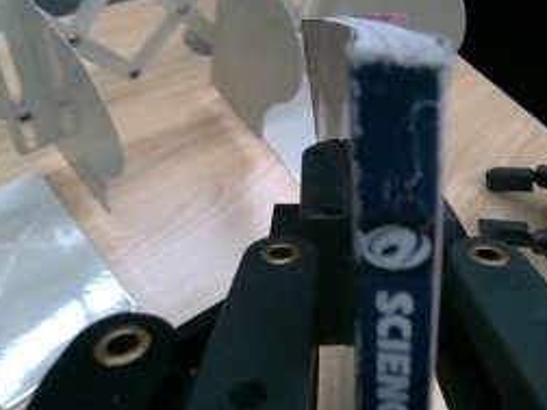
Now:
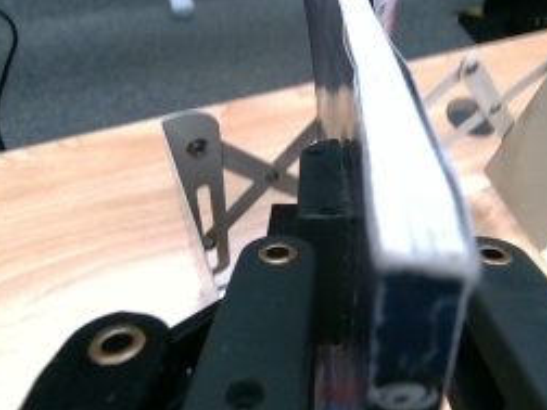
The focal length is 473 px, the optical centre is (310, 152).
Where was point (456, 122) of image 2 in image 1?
[193, 46]
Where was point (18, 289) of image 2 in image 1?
out of view
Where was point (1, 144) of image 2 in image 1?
out of view
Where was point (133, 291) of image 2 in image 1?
out of view
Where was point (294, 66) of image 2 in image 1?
hidden
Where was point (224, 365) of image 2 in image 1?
on the gripper
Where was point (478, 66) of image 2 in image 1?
out of view
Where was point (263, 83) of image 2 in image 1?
hidden
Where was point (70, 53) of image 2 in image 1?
out of view
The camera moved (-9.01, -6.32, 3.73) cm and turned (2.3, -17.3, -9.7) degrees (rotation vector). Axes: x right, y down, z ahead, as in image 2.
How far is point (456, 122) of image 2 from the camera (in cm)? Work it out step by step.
Match in image 1: (193, 46)
Lens distortion: small
Corrected for the turn = (193, 46) rotated by (-2.3, 17.3, 9.7) degrees = (355, 62)
Disparity in x = 355 - 456 = -101 px
Pixels from centre = 355 - 310 = 45 px
Depth = (focal length * move right - pixels from centre * move ahead) / disparity = (473 * (-9.01) - 45 * 3.73) / (-101) = (-4261.73 - 167.85) / (-101) = -4429.58 / (-101) = 43.9 cm
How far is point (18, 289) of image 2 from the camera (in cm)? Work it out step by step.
Match in image 1: out of view, so can't triangulate
Estimated depth ~ 30.4 cm
